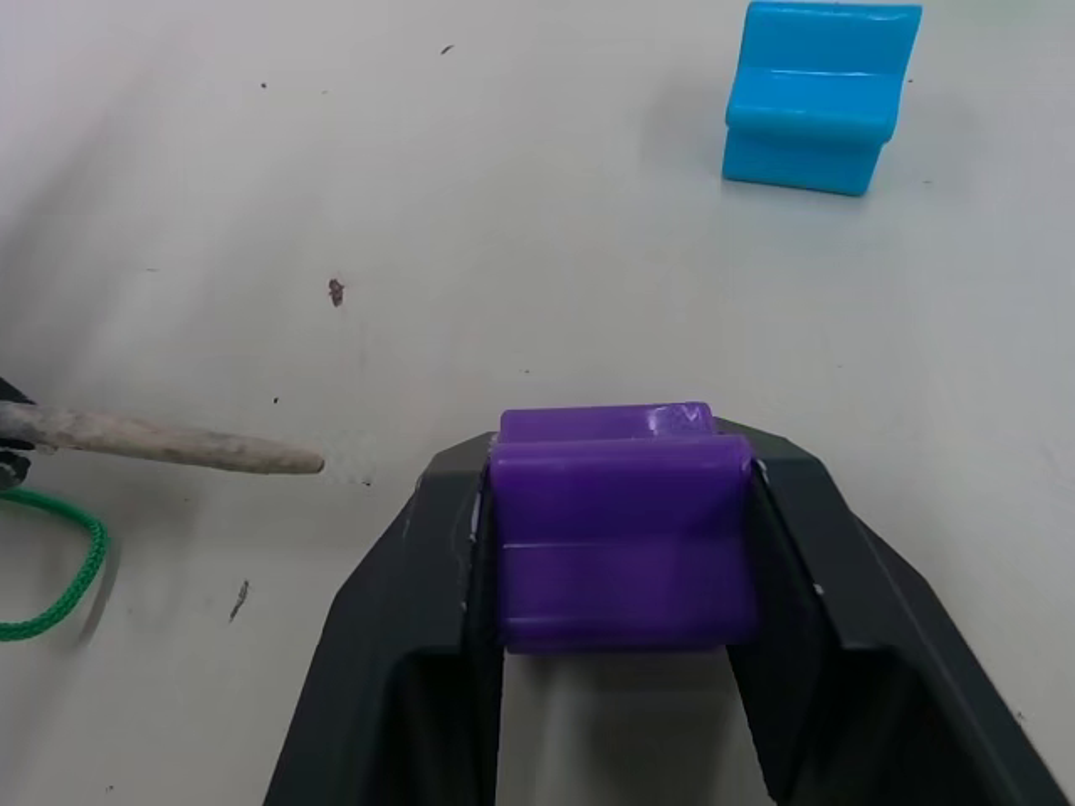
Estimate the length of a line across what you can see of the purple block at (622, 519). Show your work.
Physical span ~ 3.0 cm
Endpoints: (619, 407), (627, 649)
Span in pixels = sqrt((627 - 619)**2 + (649 - 407)**2) = 242 px
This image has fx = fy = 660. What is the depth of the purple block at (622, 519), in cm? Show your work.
Depth = focal length * physical span / span in pixels = 660 * 3.0 / 242 = 8.2 cm
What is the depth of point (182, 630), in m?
0.103
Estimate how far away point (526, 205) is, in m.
0.145
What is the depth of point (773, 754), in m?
0.069
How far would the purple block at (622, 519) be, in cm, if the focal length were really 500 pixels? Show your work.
Depth = focal length * physical span / span in pixels = 500 * 3.0 / 242 = 6.2 cm
